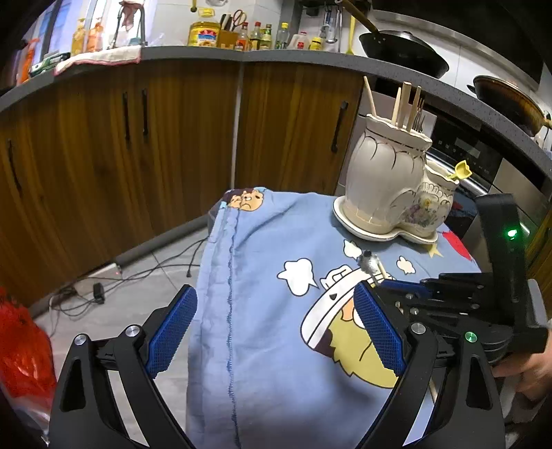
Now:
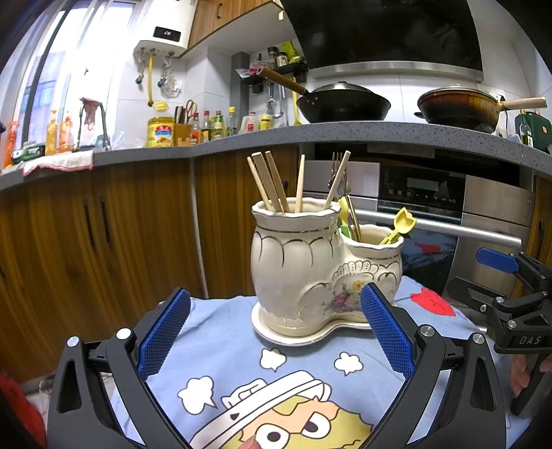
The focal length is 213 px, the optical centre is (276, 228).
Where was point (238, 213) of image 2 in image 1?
[288, 121]
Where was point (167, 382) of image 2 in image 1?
[263, 265]
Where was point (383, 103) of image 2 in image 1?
[443, 65]
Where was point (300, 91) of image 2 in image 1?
[371, 28]
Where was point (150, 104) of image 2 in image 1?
[193, 10]
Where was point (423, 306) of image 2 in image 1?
[450, 243]
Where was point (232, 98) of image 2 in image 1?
[283, 15]
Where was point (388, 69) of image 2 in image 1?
[450, 37]
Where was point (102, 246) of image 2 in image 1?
[137, 140]
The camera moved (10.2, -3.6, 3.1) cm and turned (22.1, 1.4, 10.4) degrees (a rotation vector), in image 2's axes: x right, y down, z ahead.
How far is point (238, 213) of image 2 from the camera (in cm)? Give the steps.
In image 1: (288, 121)
Lens distortion: too large to triangulate
Estimated depth ~ 66.7 cm
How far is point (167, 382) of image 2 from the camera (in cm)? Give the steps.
In image 1: (263, 265)
Lens distortion: too large to triangulate
Estimated depth ~ 14.4 cm
